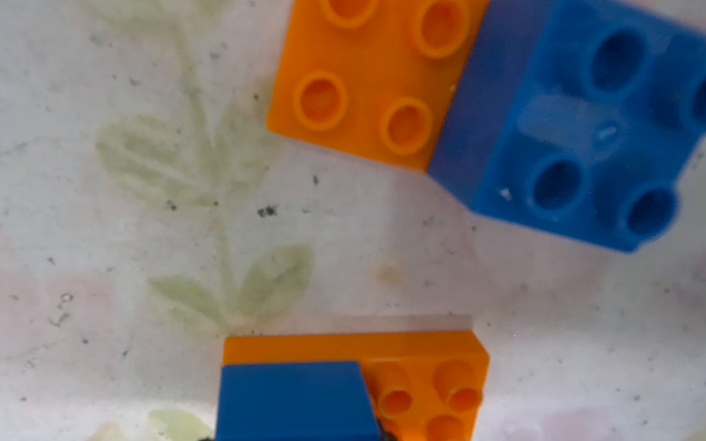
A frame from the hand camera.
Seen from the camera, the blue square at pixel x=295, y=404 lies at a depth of 9 cm.
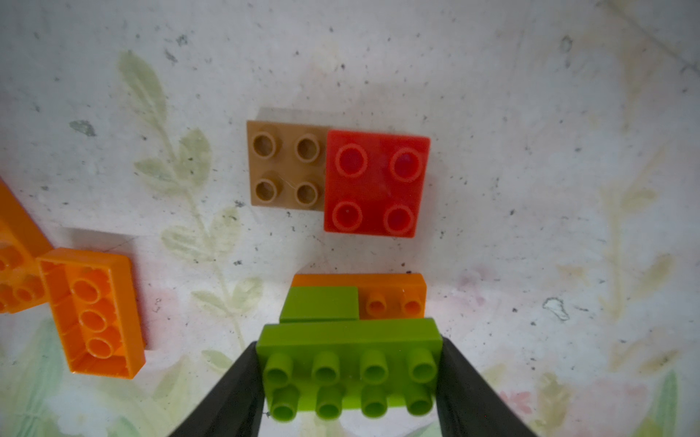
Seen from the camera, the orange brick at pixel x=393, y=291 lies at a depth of 11 cm.
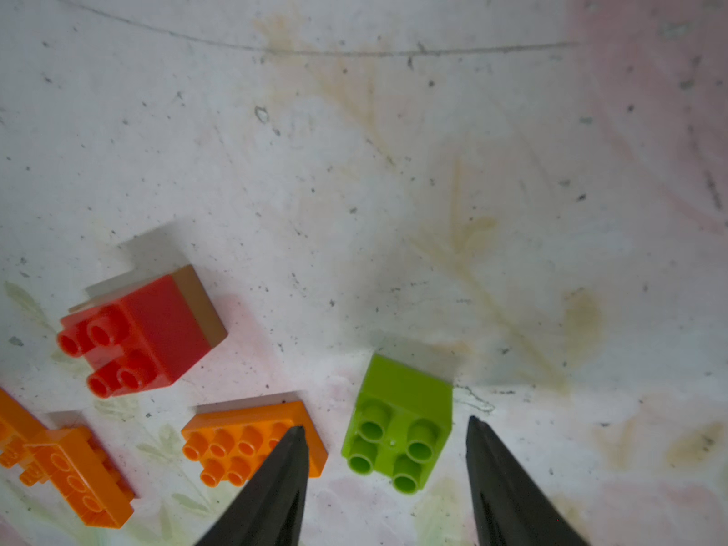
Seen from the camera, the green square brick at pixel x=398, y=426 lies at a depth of 10 cm.
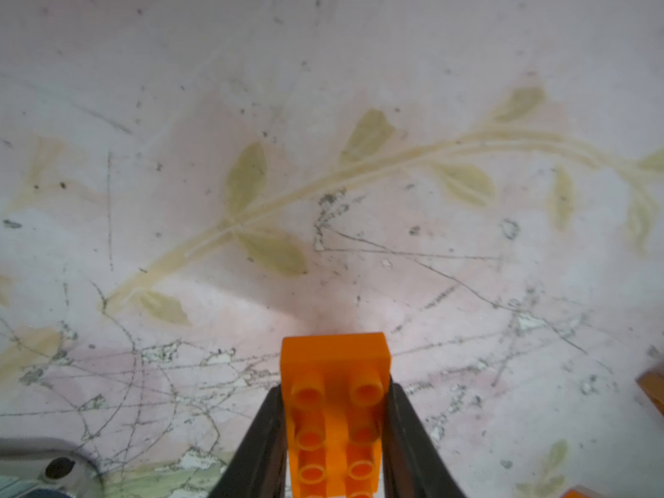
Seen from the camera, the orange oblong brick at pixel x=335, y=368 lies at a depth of 8 cm.
